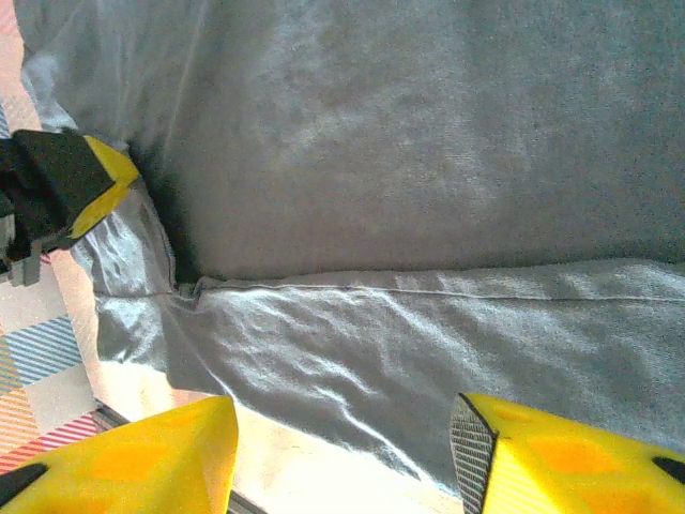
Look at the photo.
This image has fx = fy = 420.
1. Say the depth of the surface at [521, 182]. I need it in centimetres. Round it. Just the number.
16
2. Say which is nearer to the lens: the surface at [374, 287] or the surface at [606, 179].
surface at [606, 179]
3. How far does the camera sit from the surface at [548, 282] (centimetres)? Round it. Just the number.
16
4. Which would the camera see as farther away: the surface at [456, 440] or the surface at [664, 207]?
surface at [664, 207]
5. Depth to the surface at [426, 423], please. I need it in centimetres. Round it. Just the number.
22
